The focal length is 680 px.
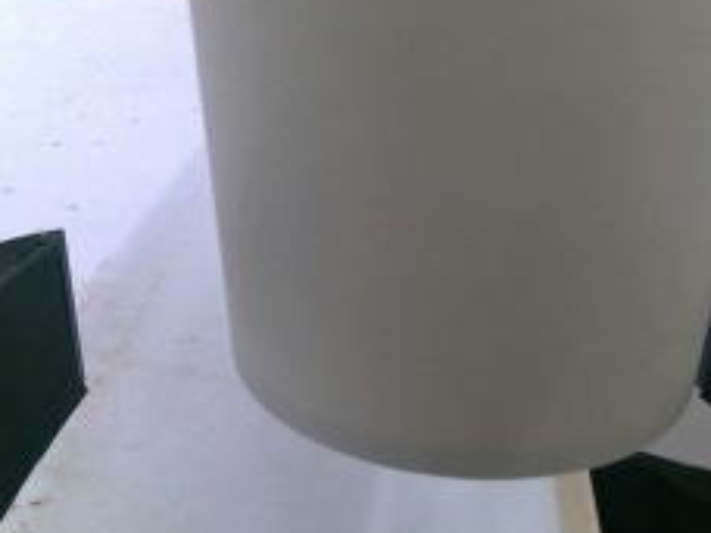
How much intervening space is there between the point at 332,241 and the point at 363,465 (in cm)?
13.6

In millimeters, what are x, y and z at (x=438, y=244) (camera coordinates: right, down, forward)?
(9, -2, 72)

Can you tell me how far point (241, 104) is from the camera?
81mm

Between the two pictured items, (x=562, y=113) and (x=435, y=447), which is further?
(x=435, y=447)

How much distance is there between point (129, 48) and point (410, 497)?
339 mm

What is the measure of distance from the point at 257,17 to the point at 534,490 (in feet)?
0.56

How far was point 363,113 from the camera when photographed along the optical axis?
2.88 inches

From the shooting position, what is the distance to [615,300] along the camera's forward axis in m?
0.07

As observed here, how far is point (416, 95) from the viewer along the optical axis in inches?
2.56

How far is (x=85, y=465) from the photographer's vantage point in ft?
0.63

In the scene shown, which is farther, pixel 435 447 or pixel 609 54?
pixel 435 447

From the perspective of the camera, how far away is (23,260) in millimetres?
80

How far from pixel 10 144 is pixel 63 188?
4.9 cm

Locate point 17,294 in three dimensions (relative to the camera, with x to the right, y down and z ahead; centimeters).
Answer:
(-4.0, 0.3, 7.8)

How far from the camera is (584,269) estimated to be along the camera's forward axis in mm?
69

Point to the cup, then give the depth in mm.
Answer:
(478,191), 66 mm

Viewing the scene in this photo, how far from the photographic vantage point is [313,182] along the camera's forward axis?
79 millimetres

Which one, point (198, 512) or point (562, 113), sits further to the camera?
point (198, 512)
